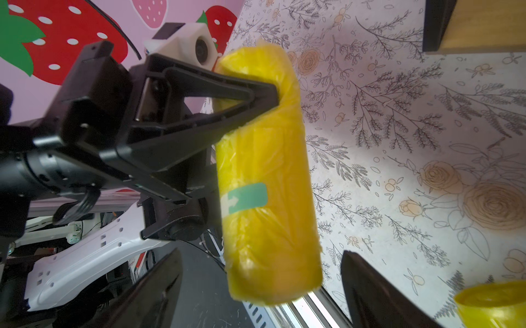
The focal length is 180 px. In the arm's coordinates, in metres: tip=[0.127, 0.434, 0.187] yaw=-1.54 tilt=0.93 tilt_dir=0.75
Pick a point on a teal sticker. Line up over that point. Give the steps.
Teal sticker: pixel (247, 197)
Where the gripper would land: (355, 227)
Error right in the picture: about -0.006 m
Error up in the picture: about 0.032 m
Picture right, in the arm's axes = (cos(yaw), sin(yaw)) = (cos(-1.54), sin(-1.54)) = (0.031, -1.000)
Picture up, in the arm's axes = (-sin(yaw), cos(yaw)) = (1.000, 0.031)
Move = error right * picture right + error up * picture up = -0.006 * (0.031, -1.000) + 0.032 * (1.000, 0.031) = (0.032, 0.007) m
Target = tip + move = (0.127, 0.434) + (0.032, 0.007) = (0.159, 0.441) m
Length of the move = sqrt(0.032^2 + 0.007^2) = 0.033 m
Lined up already (within 0.02 m)? 0.033 >= 0.02, so no
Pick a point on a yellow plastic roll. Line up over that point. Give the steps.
Yellow plastic roll: pixel (274, 231)
Where the gripper would land: (355, 227)
Error right in the picture: about 0.006 m, after correcting for the viewing angle (in raw pixels, the point is left of the landing spot)
Error up in the picture: about 0.016 m, after correcting for the viewing angle (in raw pixels, the point is below the landing spot)
Picture right, in the arm's axes = (cos(yaw), sin(yaw)) = (cos(-1.54), sin(-1.54)) = (0.031, -1.000)
Picture up, in the arm's axes = (-sin(yaw), cos(yaw)) = (1.000, 0.031)
Move = error right * picture right + error up * picture up = 0.006 * (0.031, -1.000) + 0.016 * (1.000, 0.031) = (0.016, -0.006) m
Target = tip + move = (0.127, 0.434) + (0.016, -0.006) = (0.143, 0.428) m
Length of the move = sqrt(0.016^2 + (-0.006)^2) = 0.017 m
Lined up already (within 0.02 m)? 0.017 < 0.02, so yes
